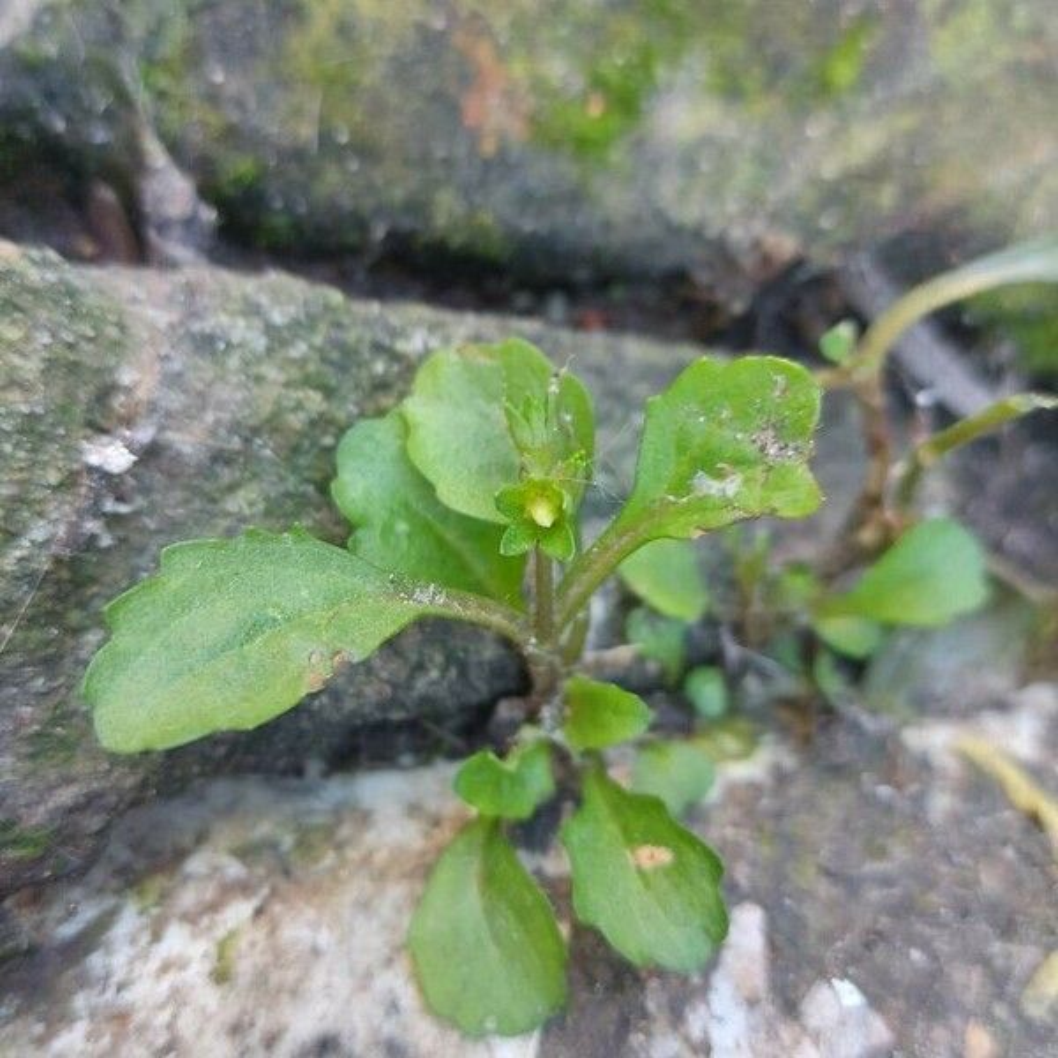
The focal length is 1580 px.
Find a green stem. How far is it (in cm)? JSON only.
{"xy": [469, 610], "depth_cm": 14.6}
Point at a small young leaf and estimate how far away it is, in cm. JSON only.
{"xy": [240, 637], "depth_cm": 13.5}
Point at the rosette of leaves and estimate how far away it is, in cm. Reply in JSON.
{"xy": [476, 563], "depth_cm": 15.4}
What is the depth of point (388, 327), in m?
0.161
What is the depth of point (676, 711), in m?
0.172
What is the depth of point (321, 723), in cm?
15.6
